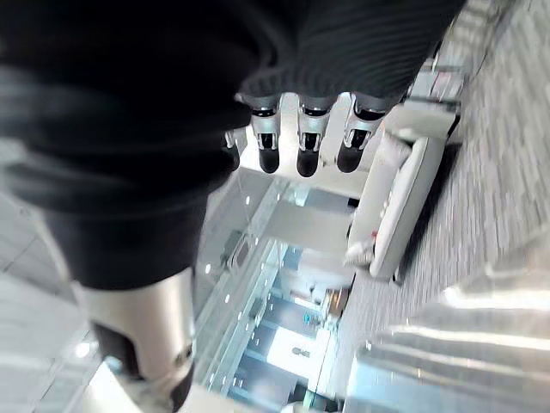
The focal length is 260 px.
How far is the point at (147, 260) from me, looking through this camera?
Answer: about 0.066 meters
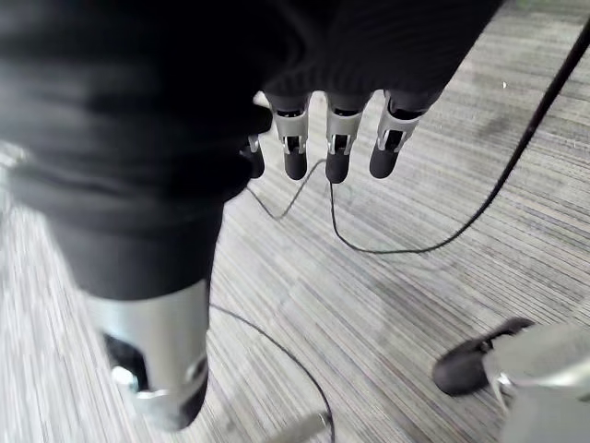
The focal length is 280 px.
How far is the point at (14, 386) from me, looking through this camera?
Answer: about 1.217 meters
